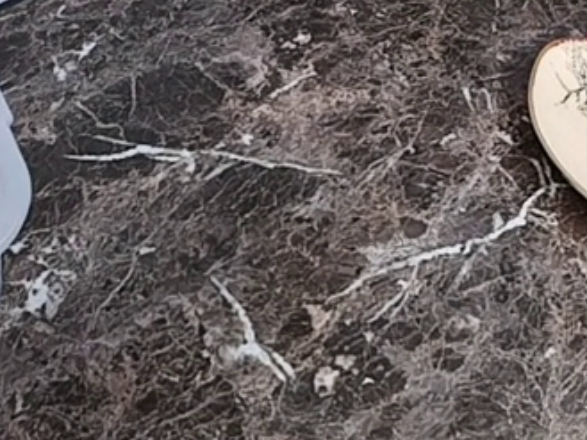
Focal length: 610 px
depth of the spot at (302, 316)
In m, please.
0.327
depth of the spot at (79, 314)
In m, please.
0.309
depth of the spot at (122, 350)
In m, please.
0.302
depth of the spot at (111, 34)
In m, please.
0.424
